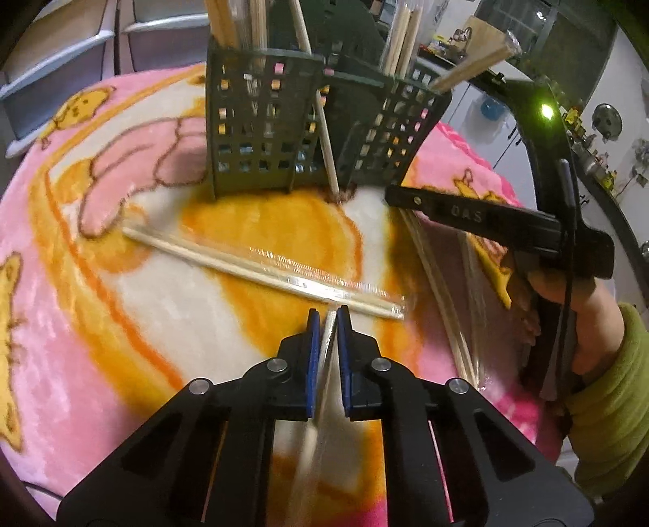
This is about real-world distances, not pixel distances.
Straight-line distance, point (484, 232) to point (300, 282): 104 mm.
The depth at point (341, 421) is 106 mm.
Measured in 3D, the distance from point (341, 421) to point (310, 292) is 74 mm.
